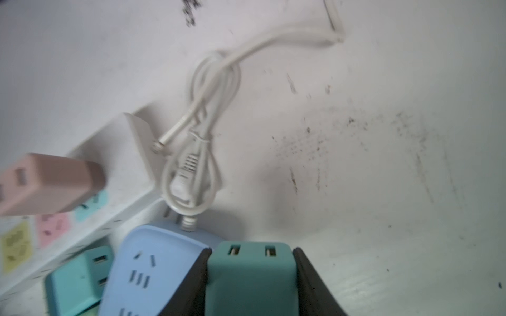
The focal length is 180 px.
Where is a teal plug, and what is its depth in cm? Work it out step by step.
Pixel: (252, 270)
Edge pixels: (208, 278), (296, 278)
Apparent size = 296 - 208 = 88 px
Physical size ~ 3.7 cm
Depth = focal length * physical size / apparent size = 180 * 3.7 / 88 = 7.6 cm
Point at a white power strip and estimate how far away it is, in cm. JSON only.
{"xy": [132, 169], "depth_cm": 15.3}
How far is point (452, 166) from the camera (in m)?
0.133
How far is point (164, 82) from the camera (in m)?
0.201
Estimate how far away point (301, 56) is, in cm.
17.4
